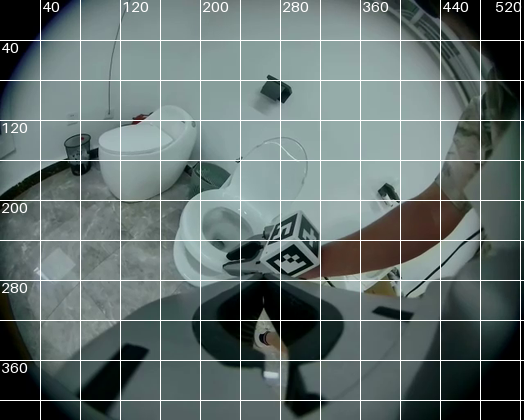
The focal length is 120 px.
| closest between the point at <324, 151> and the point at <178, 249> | The point at <178, 249>. |
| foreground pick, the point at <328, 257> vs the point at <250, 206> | The point at <328, 257>. |
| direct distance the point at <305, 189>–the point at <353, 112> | 68.3 cm. |
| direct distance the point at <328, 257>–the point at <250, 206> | 52.6 cm. |
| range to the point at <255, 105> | 76.3 cm. |
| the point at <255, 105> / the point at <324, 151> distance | 61.2 cm. |
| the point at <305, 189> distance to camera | 95.6 cm. |
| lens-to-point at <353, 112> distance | 59.8 cm. |
